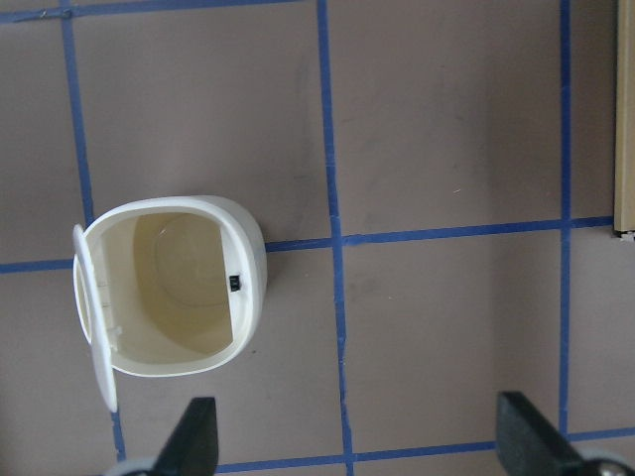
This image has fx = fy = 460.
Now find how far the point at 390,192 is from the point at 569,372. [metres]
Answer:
0.277m
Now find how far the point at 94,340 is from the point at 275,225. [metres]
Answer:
0.196m
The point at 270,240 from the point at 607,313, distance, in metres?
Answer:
0.365m
